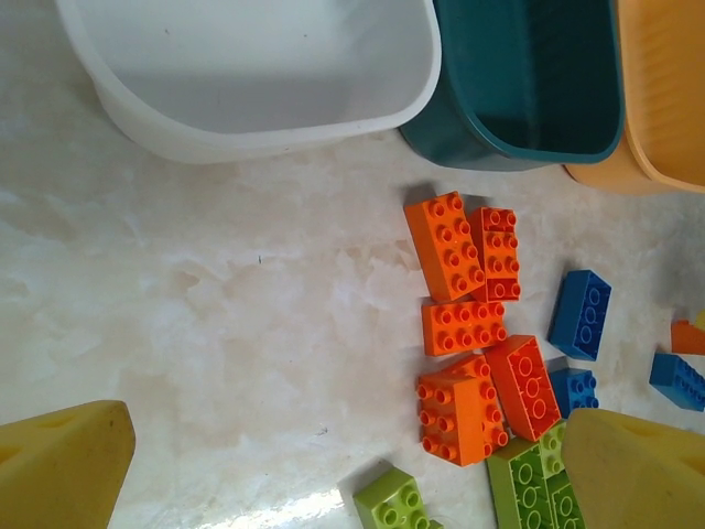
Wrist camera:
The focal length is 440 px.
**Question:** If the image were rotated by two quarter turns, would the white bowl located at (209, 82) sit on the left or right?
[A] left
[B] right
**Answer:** B

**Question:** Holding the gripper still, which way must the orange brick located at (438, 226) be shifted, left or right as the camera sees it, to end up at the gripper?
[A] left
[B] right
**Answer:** A

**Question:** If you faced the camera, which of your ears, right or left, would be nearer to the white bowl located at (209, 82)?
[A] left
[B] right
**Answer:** B

